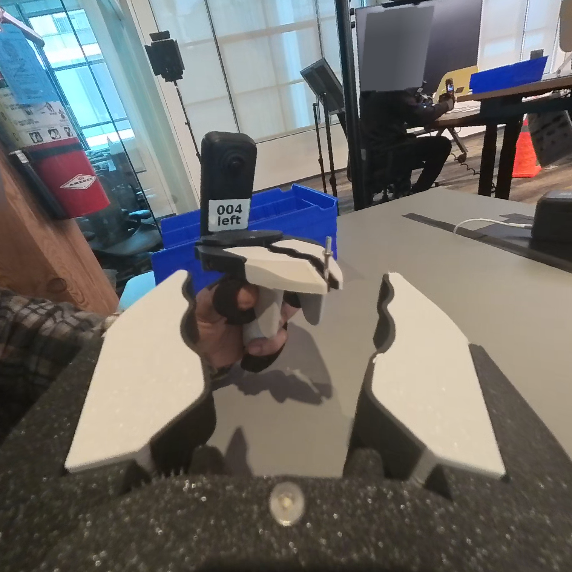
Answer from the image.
Operator: What's the camera's distance to the point at (177, 137)? A rough figure will do.
Robot: 4.4 m
Operator: Find the distance between the point at (478, 152) and the camera. A rough figure will do.
Robot: 4.5 m
Operator: Between the point at (332, 410) and the point at (189, 357), which is nearer the lens?
Robot: the point at (189, 357)
Operator: Camera distance of the point at (269, 100)? A rough figure will do.
Robot: 4.8 m
Operator: What's nearer the camera in this picture, the point at (277, 146) or the point at (242, 538)?
Robot: the point at (242, 538)
